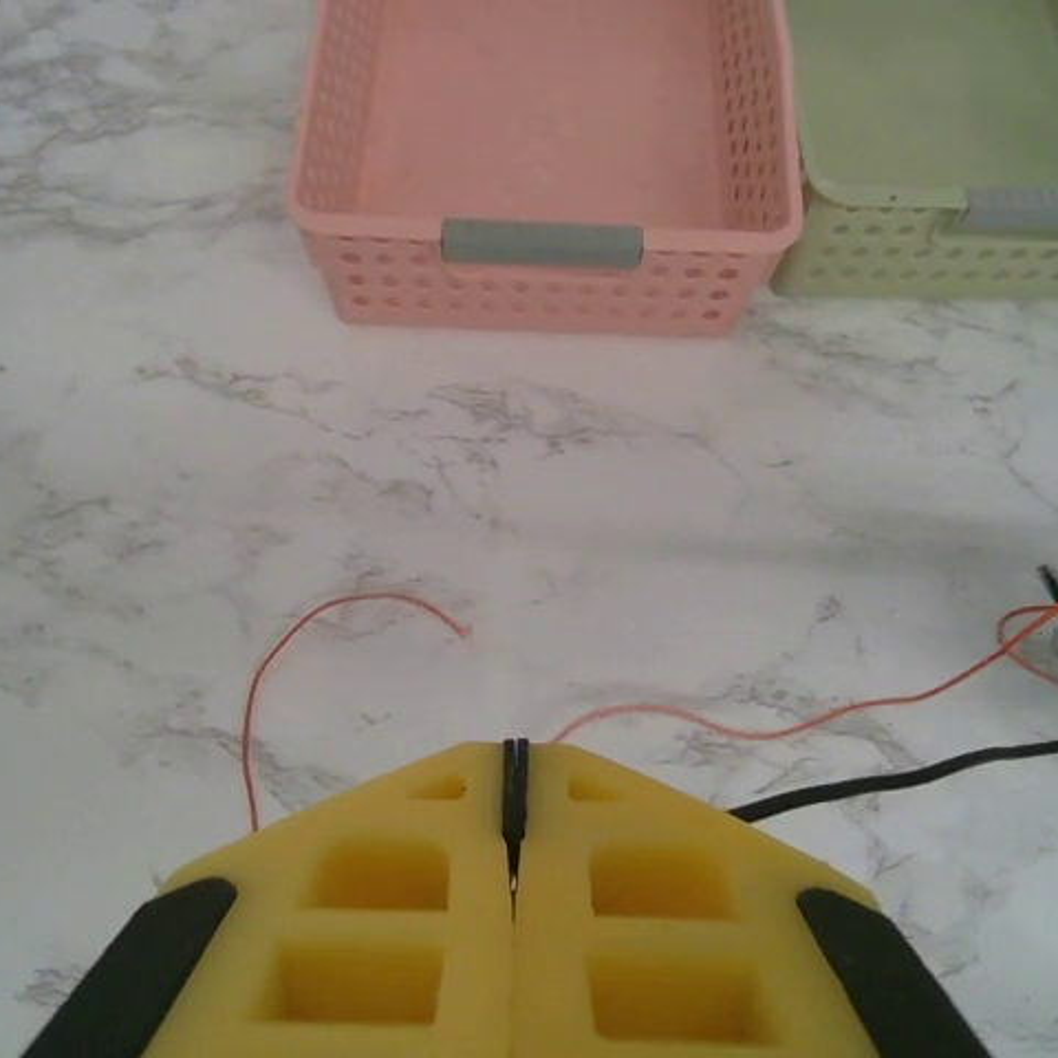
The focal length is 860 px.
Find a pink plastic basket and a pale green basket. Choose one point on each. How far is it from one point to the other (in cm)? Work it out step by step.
Pink plastic basket: pixel (519, 164), depth ≈ 45.7 cm
Pale green basket: pixel (1003, 148), depth ≈ 46.5 cm
Difference across the image ≈ 26.6 cm
Depth difference = 46.5 - 45.7 = 0.8 cm
Total distance = √(difference across the image² + depth difference²) = √(26.6² + 0.8²) = 26.6 cm
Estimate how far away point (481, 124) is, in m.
0.468
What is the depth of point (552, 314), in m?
0.401
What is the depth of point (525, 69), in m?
0.485
